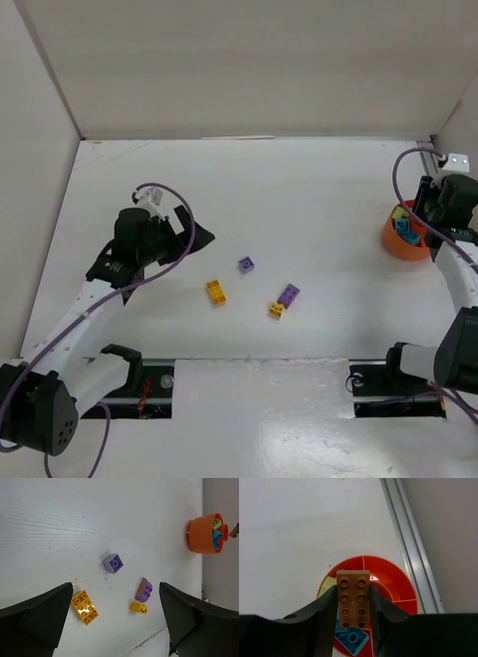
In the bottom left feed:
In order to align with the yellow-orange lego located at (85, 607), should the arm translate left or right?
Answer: Left
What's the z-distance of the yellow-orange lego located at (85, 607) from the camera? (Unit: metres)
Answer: About 0.274 meters
